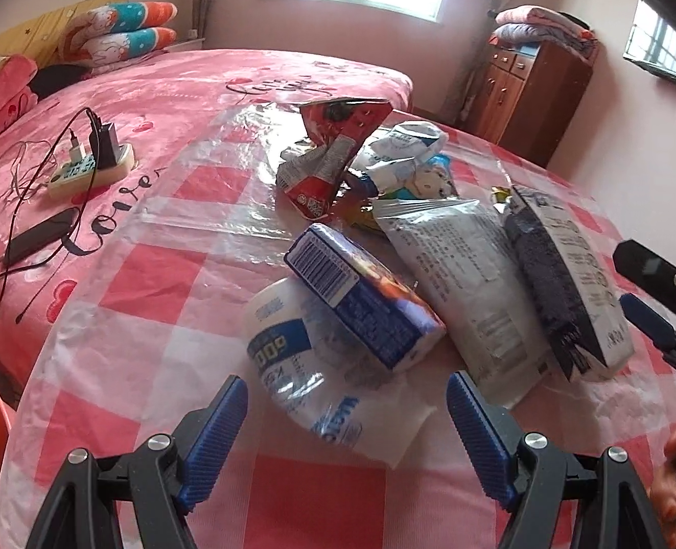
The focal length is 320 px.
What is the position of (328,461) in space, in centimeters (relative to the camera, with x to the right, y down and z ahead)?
(-0.4, 8.0, 11.7)

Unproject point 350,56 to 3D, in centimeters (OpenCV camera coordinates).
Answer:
(8.5, -176.3, 208.8)

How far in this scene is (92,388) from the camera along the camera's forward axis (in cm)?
11.5

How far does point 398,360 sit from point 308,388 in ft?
0.118

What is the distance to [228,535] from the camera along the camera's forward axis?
0.286 feet

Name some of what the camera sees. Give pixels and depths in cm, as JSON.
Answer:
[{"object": "red crinkled snack bag", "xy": [330, 156], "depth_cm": 21.5}, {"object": "pink bed", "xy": [157, 95], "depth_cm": 69.5}, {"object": "flat white printed pouch", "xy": [463, 293], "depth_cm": 15.9}, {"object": "crumpled white-and-blue plastic wrapper", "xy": [295, 371], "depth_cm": 11.7}, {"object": "barcode", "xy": [323, 267], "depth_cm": 13.5}]

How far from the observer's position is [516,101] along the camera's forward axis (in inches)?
46.04

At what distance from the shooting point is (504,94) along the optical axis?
1330 mm

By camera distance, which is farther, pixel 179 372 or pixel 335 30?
pixel 335 30

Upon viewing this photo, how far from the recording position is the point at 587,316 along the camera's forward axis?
126 millimetres

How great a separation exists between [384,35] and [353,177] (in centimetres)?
248.0

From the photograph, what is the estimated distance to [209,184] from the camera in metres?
0.241

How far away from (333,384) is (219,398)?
4.5 cm

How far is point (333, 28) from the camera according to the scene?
193.0 cm

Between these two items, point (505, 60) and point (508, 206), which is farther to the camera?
point (505, 60)

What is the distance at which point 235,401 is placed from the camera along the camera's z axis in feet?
0.326

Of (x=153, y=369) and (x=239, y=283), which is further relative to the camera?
(x=239, y=283)

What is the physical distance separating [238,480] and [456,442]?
102mm
